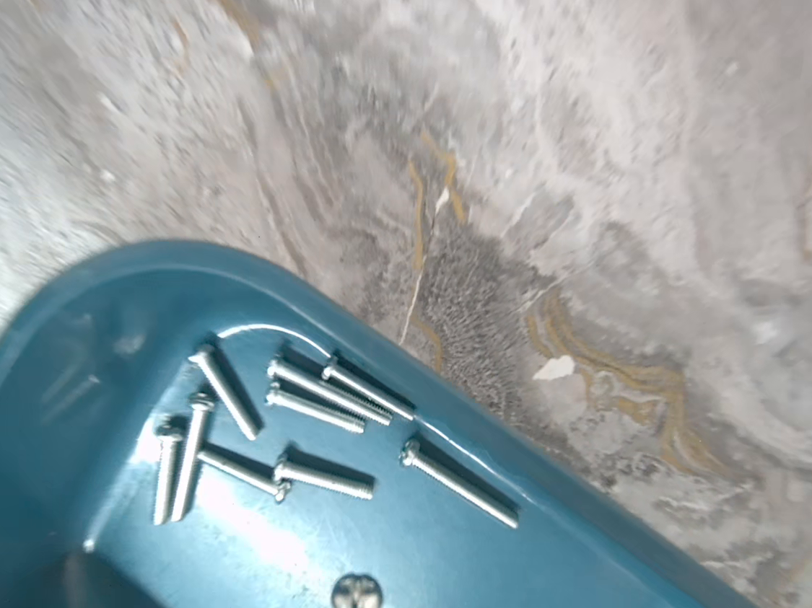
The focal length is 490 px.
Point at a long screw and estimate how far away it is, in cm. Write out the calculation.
Position in the image: (414, 459)
Endpoints: (404, 448), (514, 529)
Span in pixels = sqrt((514 - 404)^2 + (529 - 448)^2) = 137 px
Real span: about 4.5 cm
Distance from the camera = focal length * real span / span in pixels = 490 * 4.5 / 137 = 16.1 cm
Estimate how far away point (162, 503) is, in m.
0.168
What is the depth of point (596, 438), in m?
0.159
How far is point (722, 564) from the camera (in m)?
0.160
